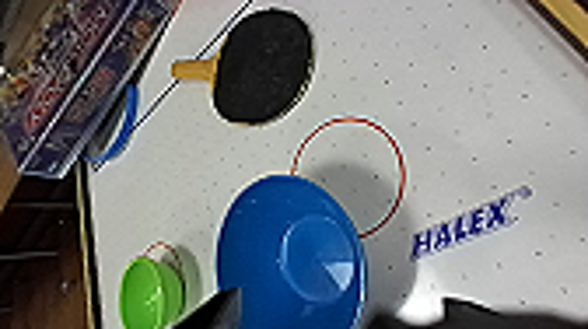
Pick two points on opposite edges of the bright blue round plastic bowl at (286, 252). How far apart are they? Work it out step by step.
Physical size ~ 14.1 cm
Edge pixels: (218, 252), (362, 252)
Size in pixels = 362 - 218 = 144 px
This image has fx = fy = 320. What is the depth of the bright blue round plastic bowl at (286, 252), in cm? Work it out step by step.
Distance = focal length * physical size / size in pixels = 320 * 14.1 / 144 = 31.3 cm
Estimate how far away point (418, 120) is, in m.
0.275
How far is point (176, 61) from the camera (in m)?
0.487
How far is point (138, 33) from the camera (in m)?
0.537
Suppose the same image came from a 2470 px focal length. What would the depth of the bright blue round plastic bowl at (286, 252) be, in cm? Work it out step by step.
Distance = focal length * physical size / size in pixels = 2470 * 14.1 / 144 = 241.9 cm
